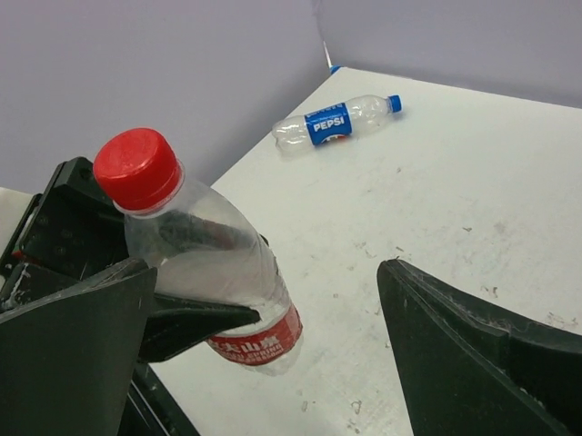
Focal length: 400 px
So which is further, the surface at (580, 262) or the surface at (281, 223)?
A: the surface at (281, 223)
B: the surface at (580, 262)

A

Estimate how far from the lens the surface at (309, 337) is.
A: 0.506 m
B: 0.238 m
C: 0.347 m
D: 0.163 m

A

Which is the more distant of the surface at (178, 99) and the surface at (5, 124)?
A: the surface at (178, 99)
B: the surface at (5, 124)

A

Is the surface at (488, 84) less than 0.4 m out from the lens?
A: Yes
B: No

B

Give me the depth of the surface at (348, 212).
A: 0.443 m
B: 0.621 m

B

